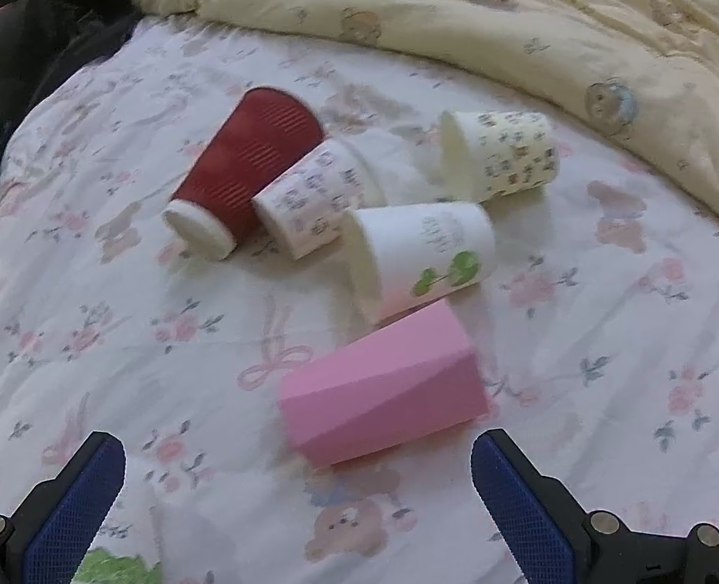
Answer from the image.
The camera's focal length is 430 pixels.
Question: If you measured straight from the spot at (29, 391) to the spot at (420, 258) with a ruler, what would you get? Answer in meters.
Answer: 0.315

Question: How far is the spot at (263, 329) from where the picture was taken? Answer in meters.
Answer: 0.276

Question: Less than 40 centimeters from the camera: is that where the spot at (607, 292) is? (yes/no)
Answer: yes

